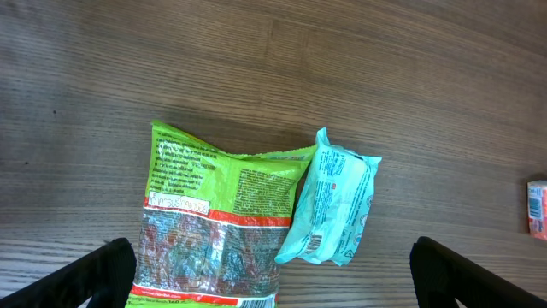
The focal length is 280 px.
**Question:** If the fingertips moved straight toward the green snack bag at (x=219, y=197) and could travel 9 cm, would they fall short of it? Write 1 for yes and 0 for no.
**Answer:** 1

**Question:** As seen in the frame, on which horizontal side of the small barcode at (x=314, y=243) are the fingertips?
**Answer:** Left.

